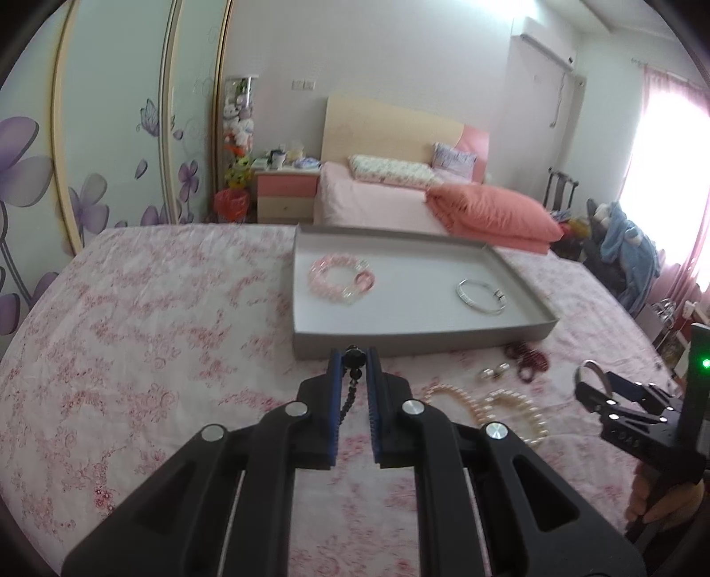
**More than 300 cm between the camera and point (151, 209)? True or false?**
False.

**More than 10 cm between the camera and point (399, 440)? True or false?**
False.

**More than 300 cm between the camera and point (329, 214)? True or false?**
False.

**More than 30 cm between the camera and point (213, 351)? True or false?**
False.

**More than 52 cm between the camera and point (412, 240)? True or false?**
False.

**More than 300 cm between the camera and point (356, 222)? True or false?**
False.

